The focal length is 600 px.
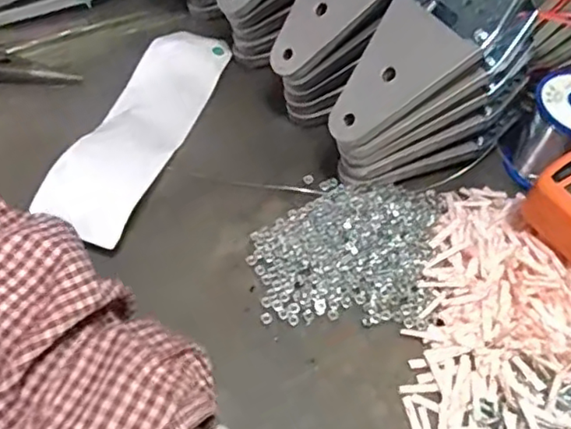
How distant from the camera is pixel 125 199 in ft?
1.291

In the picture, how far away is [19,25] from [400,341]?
403mm

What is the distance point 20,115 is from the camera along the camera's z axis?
17.81 inches

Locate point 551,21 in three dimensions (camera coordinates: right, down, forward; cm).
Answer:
(17.8, -12.9, 40.9)

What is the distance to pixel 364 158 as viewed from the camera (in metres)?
0.401

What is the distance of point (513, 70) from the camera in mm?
395

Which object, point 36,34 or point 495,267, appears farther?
point 36,34

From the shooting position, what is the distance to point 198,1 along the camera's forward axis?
20.58 inches

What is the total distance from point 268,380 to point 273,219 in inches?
4.47

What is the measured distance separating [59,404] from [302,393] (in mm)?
181

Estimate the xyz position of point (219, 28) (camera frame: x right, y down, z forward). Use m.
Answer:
(-0.058, -0.163, 0.537)

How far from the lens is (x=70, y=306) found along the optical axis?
0.202 m

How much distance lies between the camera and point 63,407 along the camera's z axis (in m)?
0.184

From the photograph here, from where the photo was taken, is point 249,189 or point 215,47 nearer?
point 249,189

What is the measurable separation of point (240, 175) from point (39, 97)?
170mm

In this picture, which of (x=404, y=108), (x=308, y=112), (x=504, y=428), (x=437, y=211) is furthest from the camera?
(x=308, y=112)

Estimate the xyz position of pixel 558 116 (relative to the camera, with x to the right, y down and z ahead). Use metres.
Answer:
(0.181, -0.065, 0.403)

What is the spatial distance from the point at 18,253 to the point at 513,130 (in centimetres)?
36.5

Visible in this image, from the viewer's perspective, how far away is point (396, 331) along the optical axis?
0.366 meters

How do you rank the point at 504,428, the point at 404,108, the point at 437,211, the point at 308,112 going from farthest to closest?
the point at 308,112 > the point at 437,211 > the point at 404,108 > the point at 504,428

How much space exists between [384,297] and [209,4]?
0.303 metres

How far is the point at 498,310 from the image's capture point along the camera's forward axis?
36.4 cm
